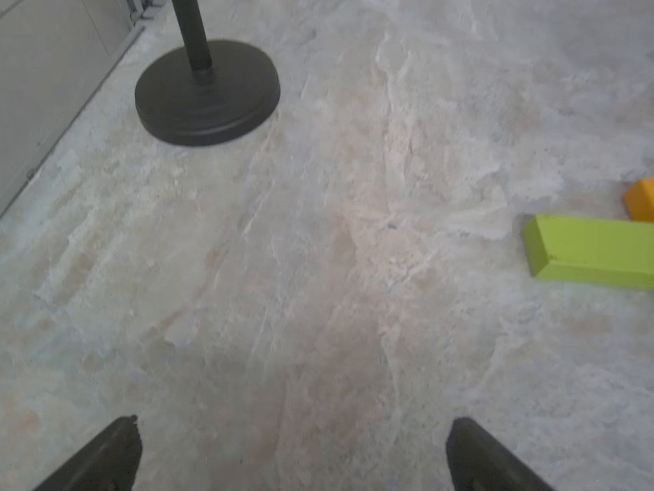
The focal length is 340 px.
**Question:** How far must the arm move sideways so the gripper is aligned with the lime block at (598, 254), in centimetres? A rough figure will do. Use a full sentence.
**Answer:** Measured sideways from the fingers, the position of the lime block at (598, 254) is 14 centimetres right.

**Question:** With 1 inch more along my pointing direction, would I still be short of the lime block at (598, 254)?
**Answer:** yes

